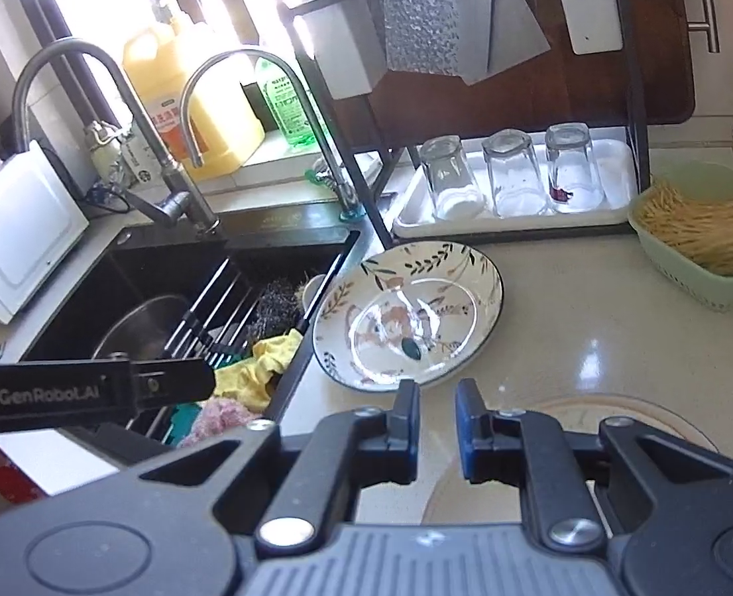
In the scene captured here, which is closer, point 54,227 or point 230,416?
point 230,416

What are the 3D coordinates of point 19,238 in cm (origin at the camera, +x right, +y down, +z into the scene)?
(-77.2, -11.5, 87.9)

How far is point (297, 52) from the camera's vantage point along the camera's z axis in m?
0.410

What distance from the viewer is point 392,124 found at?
1.761ft

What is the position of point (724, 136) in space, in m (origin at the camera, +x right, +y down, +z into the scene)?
(0.430, -0.195, 0.456)

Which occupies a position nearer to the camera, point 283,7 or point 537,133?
point 283,7

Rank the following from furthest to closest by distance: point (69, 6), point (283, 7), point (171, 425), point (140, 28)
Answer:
point (69, 6)
point (140, 28)
point (171, 425)
point (283, 7)

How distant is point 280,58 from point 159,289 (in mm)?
604

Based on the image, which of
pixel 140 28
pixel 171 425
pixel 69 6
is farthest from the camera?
pixel 69 6

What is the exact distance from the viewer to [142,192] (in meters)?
1.018

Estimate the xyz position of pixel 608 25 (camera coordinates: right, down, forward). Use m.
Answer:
(0.185, -0.216, 0.310)

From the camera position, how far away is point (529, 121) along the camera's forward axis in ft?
1.570

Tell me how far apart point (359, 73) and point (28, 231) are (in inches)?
35.13

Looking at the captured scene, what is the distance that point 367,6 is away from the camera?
37.1cm

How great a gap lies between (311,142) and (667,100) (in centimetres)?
55.1

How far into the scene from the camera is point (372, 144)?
568mm

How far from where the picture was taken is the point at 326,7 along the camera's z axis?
0.371 m

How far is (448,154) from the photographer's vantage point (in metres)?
0.518

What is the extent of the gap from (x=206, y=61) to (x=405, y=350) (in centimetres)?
37.9

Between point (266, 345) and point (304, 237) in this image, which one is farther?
point (304, 237)

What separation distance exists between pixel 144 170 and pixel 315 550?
108.7 centimetres

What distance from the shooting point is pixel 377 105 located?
1.720ft

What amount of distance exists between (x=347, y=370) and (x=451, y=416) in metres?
0.110
